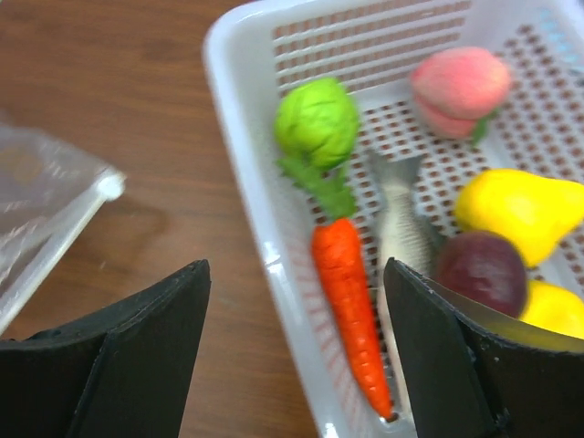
What distance is point (289, 360) from the camera at? (Unit: cm) Reply in plain English.
=> Somewhere near 27.8 cm.
Tell me the distance from the camera to point (51, 14). (Unit: cm) Reply in plain English.
=> Depth: 35.8 cm.
Let me know the depth of the carrot. (Unit: cm) Reply in plain English.
=> Estimated at 25.5 cm.
